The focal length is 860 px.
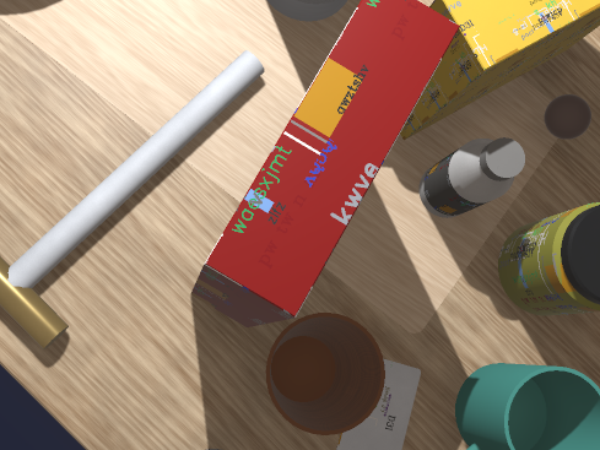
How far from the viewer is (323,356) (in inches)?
28.71

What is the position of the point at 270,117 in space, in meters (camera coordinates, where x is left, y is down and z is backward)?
(0.026, -0.094, -0.754)

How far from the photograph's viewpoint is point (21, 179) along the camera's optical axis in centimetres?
71.5

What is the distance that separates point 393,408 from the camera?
2.412 feet

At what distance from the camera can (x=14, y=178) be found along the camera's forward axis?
0.714 m

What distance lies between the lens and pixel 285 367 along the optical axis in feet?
2.372

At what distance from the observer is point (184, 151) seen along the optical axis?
73.9 centimetres

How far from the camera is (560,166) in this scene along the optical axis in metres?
0.789

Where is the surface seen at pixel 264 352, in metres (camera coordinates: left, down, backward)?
(0.030, 0.107, -0.726)

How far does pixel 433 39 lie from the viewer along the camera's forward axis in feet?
1.580
